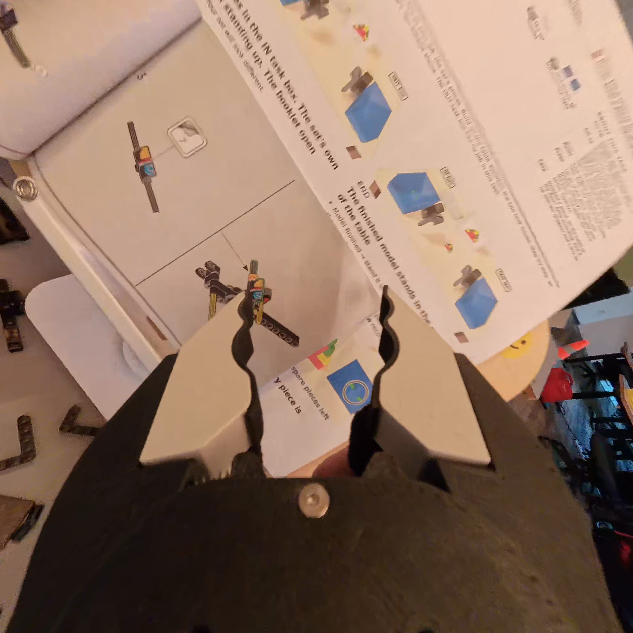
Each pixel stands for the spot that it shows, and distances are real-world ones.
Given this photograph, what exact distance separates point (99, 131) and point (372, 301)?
17.9 cm

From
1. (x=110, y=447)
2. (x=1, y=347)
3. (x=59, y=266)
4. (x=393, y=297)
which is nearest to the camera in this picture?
(x=110, y=447)

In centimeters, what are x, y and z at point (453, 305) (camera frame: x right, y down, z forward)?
(8.7, -0.7, 16.9)

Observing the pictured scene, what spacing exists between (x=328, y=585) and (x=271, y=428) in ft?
0.47

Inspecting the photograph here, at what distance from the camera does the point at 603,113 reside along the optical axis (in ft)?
0.62

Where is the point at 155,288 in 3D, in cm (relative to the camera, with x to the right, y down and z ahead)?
(-9.7, -1.7, 16.0)

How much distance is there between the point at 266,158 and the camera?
15.4cm

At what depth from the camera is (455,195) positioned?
0.536ft

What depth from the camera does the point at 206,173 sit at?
15.2 centimetres

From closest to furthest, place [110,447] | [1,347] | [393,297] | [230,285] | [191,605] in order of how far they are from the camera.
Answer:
[191,605], [110,447], [393,297], [230,285], [1,347]

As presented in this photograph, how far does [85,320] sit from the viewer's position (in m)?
0.28

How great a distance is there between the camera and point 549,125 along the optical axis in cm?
17.3

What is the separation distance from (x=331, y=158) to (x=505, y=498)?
0.553 feet

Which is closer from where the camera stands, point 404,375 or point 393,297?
point 404,375

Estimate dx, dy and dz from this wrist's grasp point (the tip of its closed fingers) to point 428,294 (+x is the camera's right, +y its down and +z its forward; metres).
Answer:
(0.071, 0.001, 0.016)

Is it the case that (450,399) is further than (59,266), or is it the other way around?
(59,266)

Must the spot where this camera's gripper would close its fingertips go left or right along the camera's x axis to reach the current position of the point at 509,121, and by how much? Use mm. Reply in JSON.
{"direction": "right", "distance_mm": 119}

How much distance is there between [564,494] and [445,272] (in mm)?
133

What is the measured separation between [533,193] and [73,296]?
0.41 metres

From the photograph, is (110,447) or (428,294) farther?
(428,294)

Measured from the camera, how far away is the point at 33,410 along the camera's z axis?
0.795ft

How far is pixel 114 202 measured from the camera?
149 millimetres

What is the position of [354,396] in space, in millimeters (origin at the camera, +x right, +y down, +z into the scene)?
(25, 53, 176)

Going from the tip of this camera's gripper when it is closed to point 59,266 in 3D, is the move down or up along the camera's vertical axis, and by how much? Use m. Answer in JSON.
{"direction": "up", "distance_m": 0.038}

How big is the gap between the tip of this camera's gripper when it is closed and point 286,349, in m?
0.04

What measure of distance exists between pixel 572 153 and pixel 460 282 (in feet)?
0.39

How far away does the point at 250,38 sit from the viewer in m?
0.15
